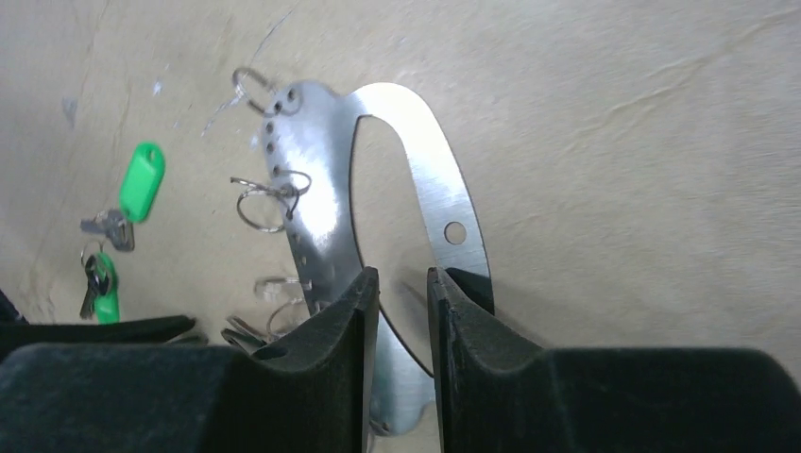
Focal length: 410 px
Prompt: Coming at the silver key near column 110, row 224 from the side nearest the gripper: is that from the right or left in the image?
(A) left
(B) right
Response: (B) right

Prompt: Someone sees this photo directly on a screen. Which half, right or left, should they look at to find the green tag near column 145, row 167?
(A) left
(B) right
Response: (A) left

